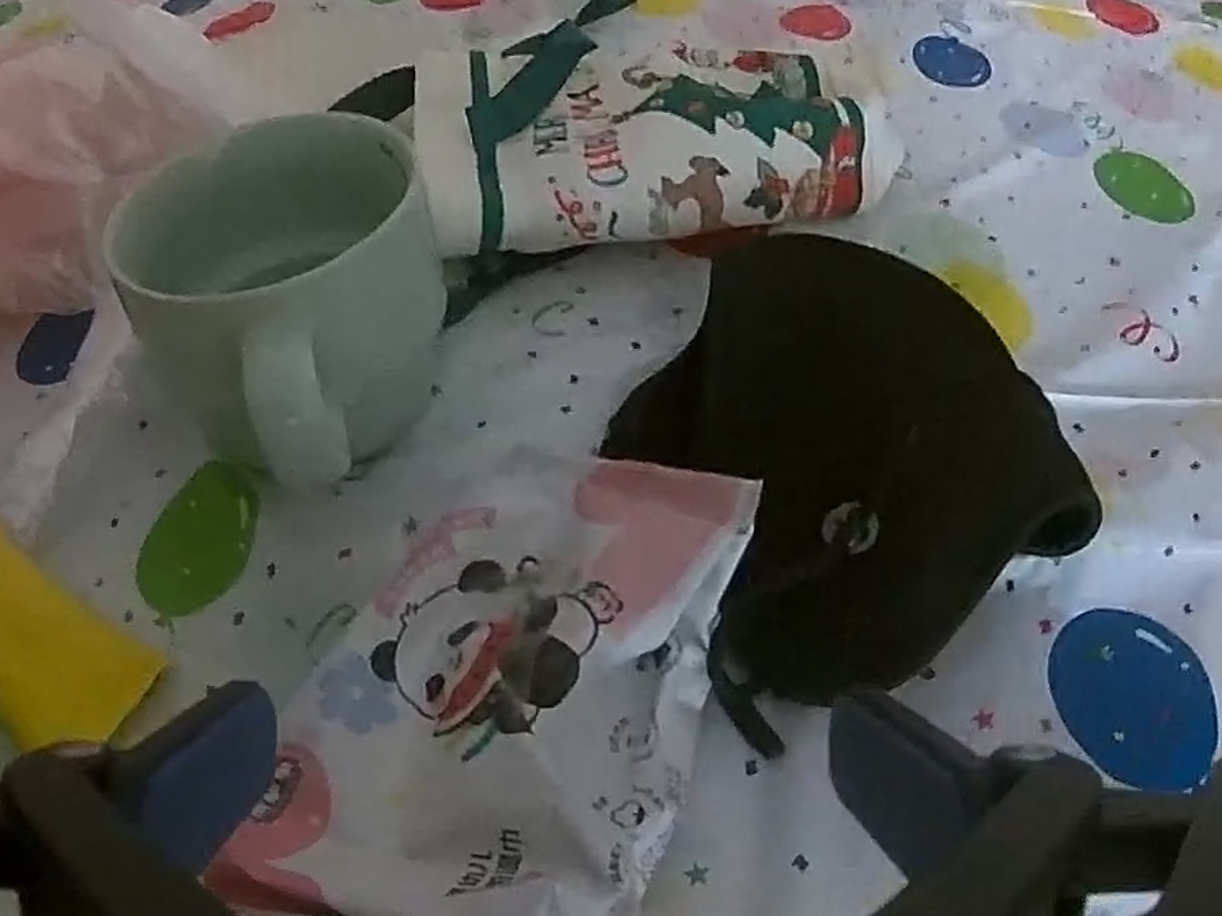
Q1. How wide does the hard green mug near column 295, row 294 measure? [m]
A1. 0.078 m

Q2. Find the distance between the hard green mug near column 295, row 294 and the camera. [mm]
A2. 215 mm

